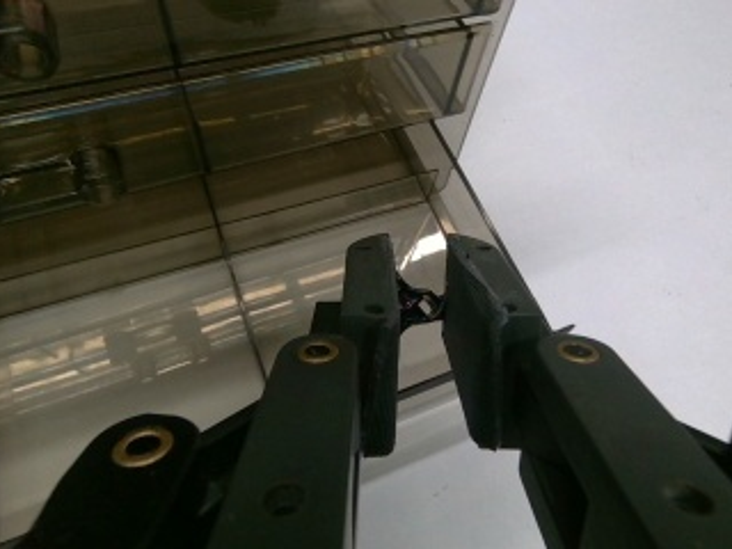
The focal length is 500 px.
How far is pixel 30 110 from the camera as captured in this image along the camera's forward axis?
3.80 inches

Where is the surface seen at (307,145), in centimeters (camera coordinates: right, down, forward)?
(-1.6, -3.6, 13.8)

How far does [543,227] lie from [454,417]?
0.081 m

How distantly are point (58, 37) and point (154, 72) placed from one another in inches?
0.73

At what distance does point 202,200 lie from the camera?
0.173m

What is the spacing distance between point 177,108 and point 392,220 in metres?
0.086

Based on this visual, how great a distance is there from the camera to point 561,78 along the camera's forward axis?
0.225 meters

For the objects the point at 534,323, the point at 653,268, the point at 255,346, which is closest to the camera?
the point at 534,323

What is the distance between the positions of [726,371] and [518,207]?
0.090m

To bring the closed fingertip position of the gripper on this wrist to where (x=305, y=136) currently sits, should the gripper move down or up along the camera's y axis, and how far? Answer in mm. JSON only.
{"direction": "up", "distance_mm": 45}

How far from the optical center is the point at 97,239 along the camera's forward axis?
162mm

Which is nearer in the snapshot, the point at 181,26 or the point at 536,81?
the point at 181,26

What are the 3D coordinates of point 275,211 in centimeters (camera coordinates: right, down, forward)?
(-3.1, -2.2, 17.4)

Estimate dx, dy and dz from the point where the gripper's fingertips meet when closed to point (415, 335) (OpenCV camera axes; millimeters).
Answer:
(2, 12, 45)

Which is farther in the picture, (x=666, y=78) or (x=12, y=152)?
(x=666, y=78)

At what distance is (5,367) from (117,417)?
3.5 cm

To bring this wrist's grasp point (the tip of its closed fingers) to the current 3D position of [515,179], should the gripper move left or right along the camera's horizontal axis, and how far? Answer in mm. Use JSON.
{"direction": "right", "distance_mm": 45}

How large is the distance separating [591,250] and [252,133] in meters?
0.127

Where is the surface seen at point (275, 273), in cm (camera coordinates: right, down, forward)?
(-2.9, 0.0, 16.3)

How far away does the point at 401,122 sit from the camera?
0.146 m

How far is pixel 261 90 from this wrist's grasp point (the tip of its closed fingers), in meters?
0.063

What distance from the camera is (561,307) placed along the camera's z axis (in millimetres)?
167

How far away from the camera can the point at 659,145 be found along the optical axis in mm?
210

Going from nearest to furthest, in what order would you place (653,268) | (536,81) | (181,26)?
(181,26) → (653,268) → (536,81)

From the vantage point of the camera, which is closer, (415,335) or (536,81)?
(415,335)

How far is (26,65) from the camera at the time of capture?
8.2 centimetres

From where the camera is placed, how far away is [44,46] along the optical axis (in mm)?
82
